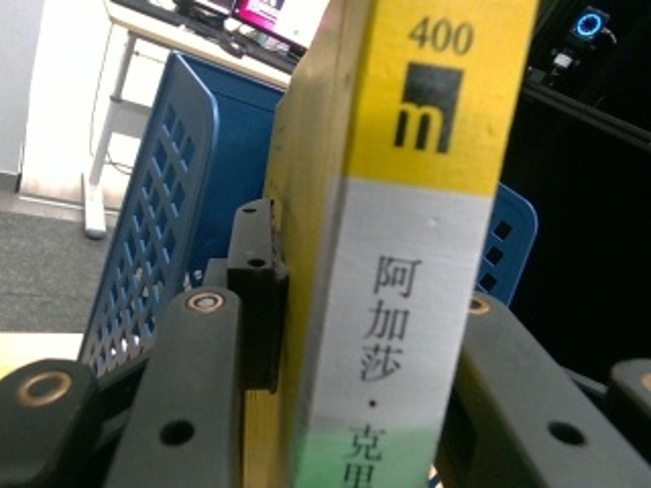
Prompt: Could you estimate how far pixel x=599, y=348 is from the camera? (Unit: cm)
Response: 114.6

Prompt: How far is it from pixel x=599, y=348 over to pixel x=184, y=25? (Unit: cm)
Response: 176.1

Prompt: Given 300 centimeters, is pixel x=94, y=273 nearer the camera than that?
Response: yes

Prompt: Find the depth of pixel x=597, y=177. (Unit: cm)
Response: 124.1

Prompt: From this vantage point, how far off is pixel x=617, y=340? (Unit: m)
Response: 1.122

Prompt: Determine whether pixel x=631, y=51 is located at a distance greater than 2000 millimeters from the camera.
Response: no

